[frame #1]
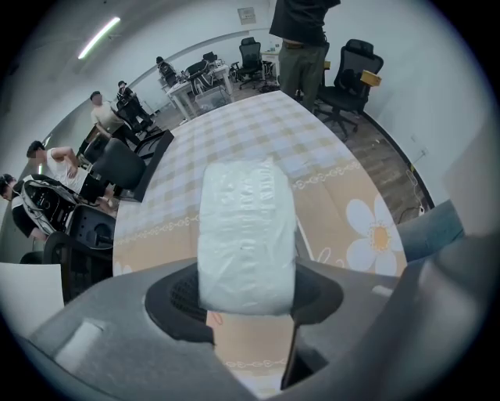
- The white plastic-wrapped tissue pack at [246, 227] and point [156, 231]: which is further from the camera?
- Point [156, 231]
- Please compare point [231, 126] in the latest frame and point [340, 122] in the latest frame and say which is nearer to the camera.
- Point [231, 126] in the latest frame
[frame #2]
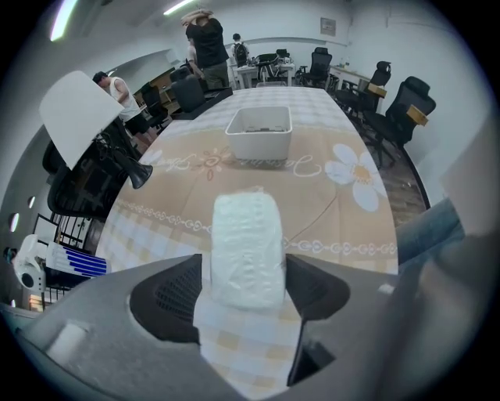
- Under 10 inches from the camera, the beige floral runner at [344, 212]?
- Yep
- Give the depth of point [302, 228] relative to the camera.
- Around 6.8 inches
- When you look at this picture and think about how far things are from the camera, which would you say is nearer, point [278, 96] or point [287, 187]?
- Point [287, 187]
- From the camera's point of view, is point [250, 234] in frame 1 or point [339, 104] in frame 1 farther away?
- Point [339, 104] in frame 1
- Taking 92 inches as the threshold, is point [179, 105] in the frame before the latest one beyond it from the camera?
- Nope
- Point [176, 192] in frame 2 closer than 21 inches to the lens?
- Yep
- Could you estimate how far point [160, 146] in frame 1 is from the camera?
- Around 14.6 inches
